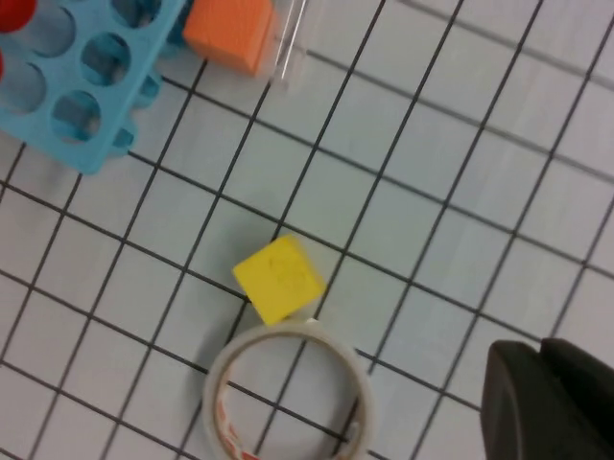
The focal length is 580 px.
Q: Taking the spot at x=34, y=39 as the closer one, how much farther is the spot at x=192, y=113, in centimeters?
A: around 5.2 centimetres
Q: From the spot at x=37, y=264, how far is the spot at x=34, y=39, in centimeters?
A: around 13.2 centimetres
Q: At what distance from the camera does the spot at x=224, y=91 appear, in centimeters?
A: around 35.2 centimetres
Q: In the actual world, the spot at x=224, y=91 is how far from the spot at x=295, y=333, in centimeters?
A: around 15.1 centimetres
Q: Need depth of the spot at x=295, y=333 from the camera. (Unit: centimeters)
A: around 32.0 centimetres
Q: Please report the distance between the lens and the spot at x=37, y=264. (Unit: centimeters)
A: around 35.7 centimetres
